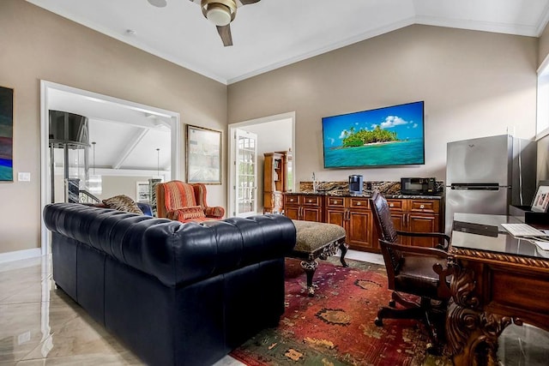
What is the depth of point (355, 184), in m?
4.238
